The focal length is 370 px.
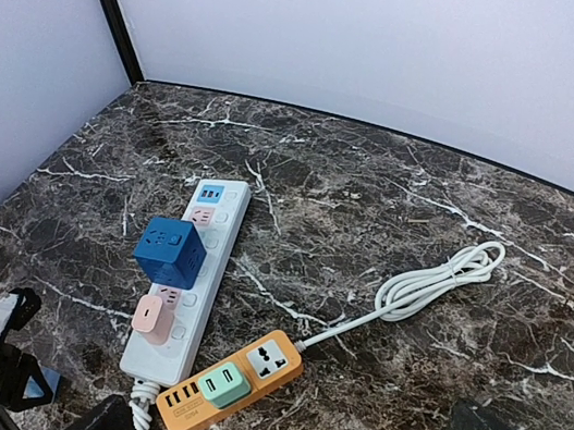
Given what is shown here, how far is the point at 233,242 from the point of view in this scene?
500 mm

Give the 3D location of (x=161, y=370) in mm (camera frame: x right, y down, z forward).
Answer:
(-136, 166, 362)

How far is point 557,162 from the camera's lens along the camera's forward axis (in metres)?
0.51

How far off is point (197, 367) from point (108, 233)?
275 mm

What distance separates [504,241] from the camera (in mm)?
460

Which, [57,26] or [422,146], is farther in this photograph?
[57,26]

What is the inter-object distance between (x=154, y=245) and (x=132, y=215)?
191 millimetres

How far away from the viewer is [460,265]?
0.40 meters

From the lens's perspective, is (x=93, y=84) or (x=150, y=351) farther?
(x=93, y=84)

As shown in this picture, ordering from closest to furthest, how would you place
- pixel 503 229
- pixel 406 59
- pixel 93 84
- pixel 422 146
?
pixel 503 229 < pixel 406 59 < pixel 422 146 < pixel 93 84

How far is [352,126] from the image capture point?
2.125 ft

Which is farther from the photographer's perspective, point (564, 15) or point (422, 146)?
point (422, 146)

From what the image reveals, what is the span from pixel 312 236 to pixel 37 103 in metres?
0.69

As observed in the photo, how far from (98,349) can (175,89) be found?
613mm

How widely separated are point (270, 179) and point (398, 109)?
262 millimetres

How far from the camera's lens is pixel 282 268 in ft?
1.55

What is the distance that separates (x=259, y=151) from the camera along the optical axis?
626mm

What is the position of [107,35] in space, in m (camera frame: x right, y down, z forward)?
(-0.451, -0.457, 0.795)

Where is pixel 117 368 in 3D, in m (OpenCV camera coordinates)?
(-0.209, 0.185, 0.397)

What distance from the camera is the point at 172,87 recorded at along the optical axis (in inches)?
32.46

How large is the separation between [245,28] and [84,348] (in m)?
0.61

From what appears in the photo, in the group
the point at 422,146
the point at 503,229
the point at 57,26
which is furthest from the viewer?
the point at 57,26

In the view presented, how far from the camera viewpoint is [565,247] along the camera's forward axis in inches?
17.30
